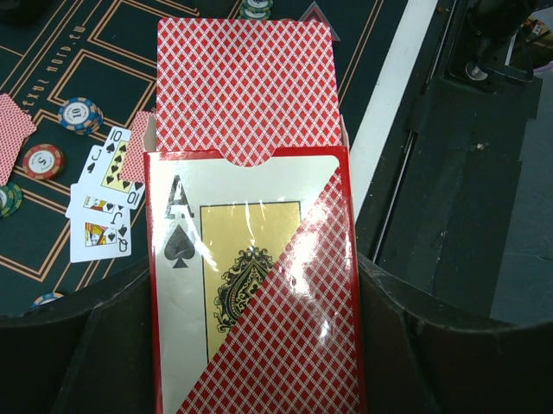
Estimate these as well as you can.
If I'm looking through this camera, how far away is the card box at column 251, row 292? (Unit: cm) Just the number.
10.1
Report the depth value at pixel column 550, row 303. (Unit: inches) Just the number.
14.7
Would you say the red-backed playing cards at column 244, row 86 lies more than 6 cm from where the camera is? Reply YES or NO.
YES
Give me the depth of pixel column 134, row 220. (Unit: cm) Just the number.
36.8
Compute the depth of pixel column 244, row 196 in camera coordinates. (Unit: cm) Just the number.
10.5
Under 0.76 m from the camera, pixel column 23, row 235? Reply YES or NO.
YES
